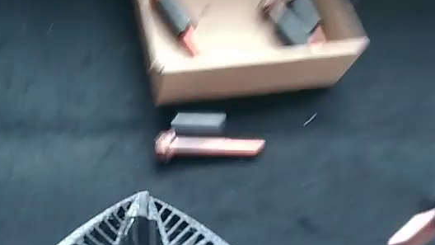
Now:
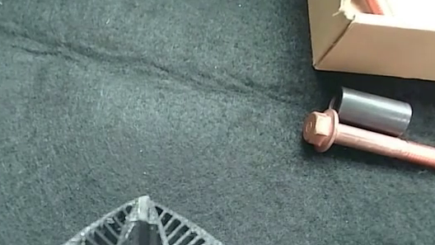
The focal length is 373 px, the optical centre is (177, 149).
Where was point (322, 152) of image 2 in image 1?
[172, 162]
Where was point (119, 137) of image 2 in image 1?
[14, 185]
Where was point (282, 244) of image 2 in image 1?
hidden
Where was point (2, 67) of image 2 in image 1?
out of view
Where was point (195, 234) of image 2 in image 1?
on the gripper
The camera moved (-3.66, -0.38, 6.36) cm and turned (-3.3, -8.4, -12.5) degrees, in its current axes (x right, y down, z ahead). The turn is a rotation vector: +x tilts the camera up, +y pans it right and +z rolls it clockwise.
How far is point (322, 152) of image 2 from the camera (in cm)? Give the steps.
Same point in image 1: (172, 162)
Lens distortion: small
Without the rotation = (172, 162) rotated by (3.3, 8.4, 12.5) degrees = (226, 145)
Shift in x = 226 − 322 = -96 px
Pixels from centre = 226 − 177 = 49 px
Depth = (focal length × move right − pixels from centre × move ahead) / shift = (373 × (-3.66) − 49 × 6.36) / (-96) = (-1365.18 − 311.64) / (-96) = -1676.82 / (-96) = 17.5 cm
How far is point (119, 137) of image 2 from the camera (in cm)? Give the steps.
Same point in image 1: (14, 185)
Lens distortion: small
Without the rotation = (14, 185) rotated by (3.3, 8.4, 12.5) degrees = (74, 134)
Shift in x = 74 − 119 = -45 px
Pixels from centre = 74 − 177 = -103 px
Depth = (focal length × move right − pixels from centre × move ahead) / shift = (373 × (-3.66) − (-103) × 6.36) / (-45) = (-1365.18 − (-655.08)) / (-45) = -710.1 / (-45) = 15.8 cm
